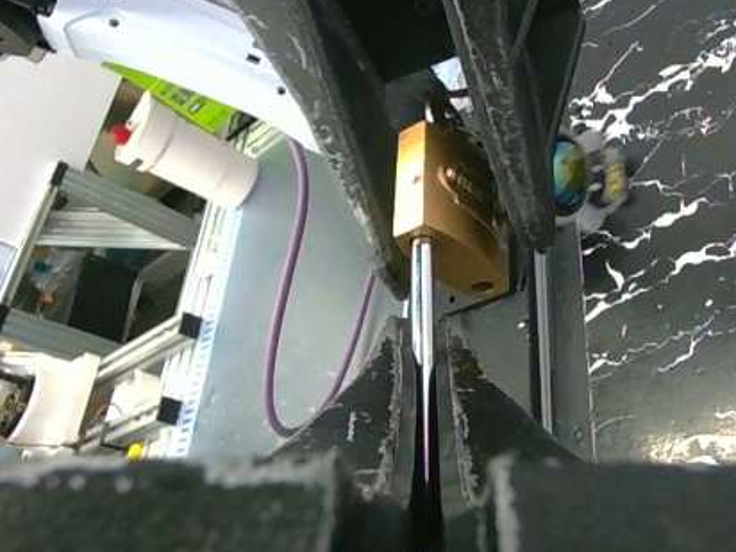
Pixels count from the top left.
How far must I translate sideways so my jaws align with the small rectangular brass padlock? right 0.5 cm
What is the projected distance from the fingertips to the small rectangular brass padlock along the approach direction? 0.9 cm
